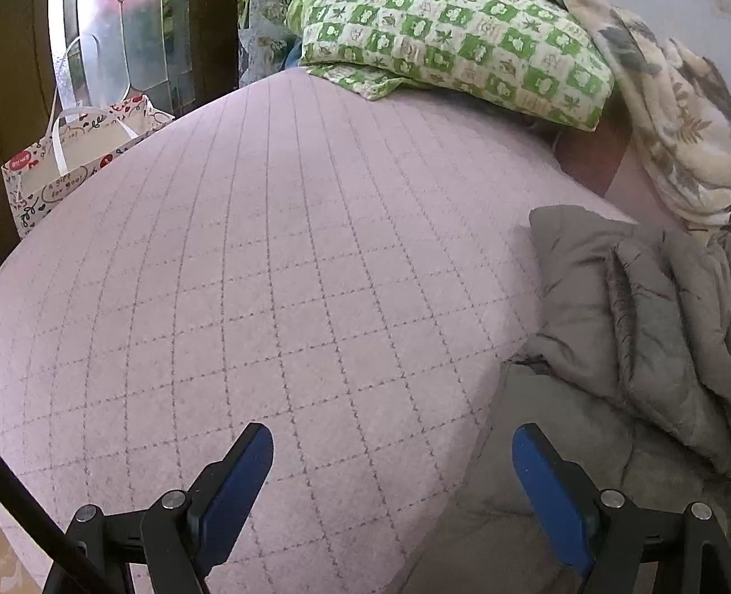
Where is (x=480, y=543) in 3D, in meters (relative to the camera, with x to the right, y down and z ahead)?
(0.050, 0.109, 0.119)

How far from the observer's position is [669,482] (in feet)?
0.435

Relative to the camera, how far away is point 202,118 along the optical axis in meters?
0.417

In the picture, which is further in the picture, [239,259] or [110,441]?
[239,259]

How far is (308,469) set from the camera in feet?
0.523

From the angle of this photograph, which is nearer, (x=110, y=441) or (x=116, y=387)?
(x=110, y=441)

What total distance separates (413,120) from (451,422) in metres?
0.403

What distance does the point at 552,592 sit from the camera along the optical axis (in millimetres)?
98

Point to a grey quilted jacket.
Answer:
(671, 340)

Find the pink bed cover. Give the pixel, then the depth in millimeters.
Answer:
(261, 295), 227 millimeters

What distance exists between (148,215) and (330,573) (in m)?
0.316

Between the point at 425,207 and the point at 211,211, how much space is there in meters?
0.194

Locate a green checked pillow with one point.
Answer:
(452,32)

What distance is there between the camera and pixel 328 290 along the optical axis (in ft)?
0.777

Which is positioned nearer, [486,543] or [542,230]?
[486,543]

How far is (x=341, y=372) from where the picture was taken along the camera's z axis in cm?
19.8

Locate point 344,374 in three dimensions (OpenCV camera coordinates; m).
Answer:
(-0.012, 0.045, 0.197)

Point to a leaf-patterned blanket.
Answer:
[716,144]

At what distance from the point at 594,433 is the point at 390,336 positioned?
0.141 meters

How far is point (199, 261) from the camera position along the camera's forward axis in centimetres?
24.2

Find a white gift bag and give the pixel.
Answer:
[76,155]

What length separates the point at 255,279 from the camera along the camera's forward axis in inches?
9.28
